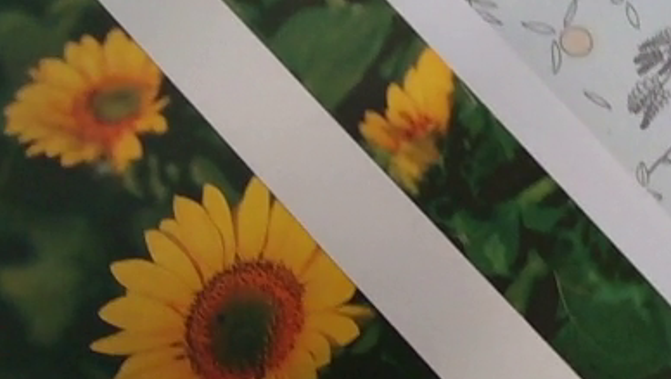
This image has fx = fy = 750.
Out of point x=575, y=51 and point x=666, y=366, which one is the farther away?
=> point x=575, y=51
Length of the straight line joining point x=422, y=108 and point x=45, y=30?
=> 10.8 cm
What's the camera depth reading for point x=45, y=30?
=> 22.9 cm
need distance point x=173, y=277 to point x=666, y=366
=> 12.7 cm
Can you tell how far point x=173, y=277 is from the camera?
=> 20.3 cm
